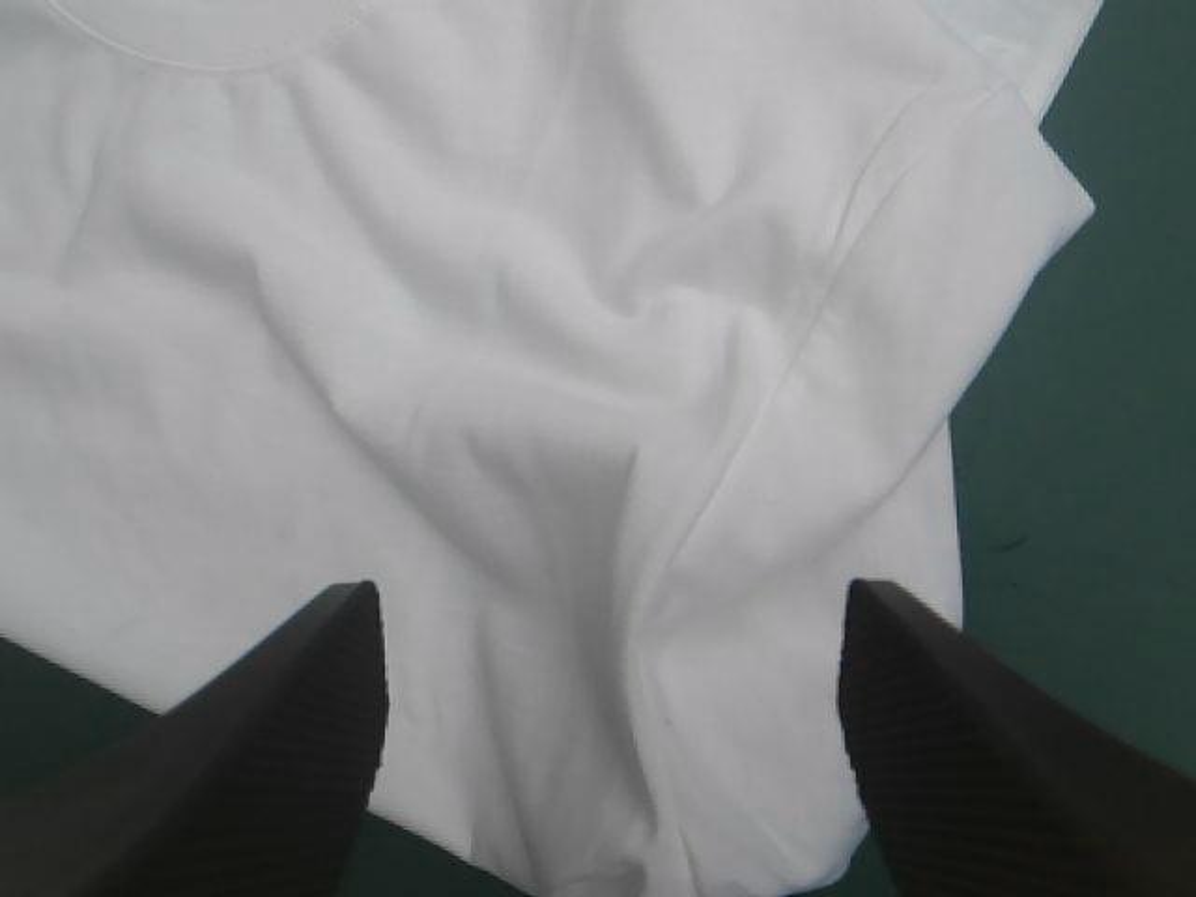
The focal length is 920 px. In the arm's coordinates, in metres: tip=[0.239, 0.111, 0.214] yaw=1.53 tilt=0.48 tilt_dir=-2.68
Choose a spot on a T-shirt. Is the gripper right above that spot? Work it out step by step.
T-shirt: at (570, 322)
Where the gripper would land: (718, 552)
Gap right in the picture ≈ -0.042 m
Gap up in the picture ≈ 0.063 m
Picture right, in the arm's axes = (cos(yaw), sin(yaw)) = (cos(1.53), sin(1.53)) = (0.041, 0.999)
Picture up, in the arm's axes = (-sin(yaw), cos(yaw)) = (-0.999, 0.041)
Move = gap right × picture right + gap up × picture up = -0.042 × (0.041, 0.999) + 0.063 × (-0.999, 0.041) = (-0.065, -0.039) m
Goal = tip + move = (0.239, 0.111) + (-0.065, -0.039) = (0.174, 0.072) m
Length of the move = √((-0.065)² + (-0.039)²) = 0.076 m
Lined up (within 0.02 m)? 0.076 ≥ 0.02, so no
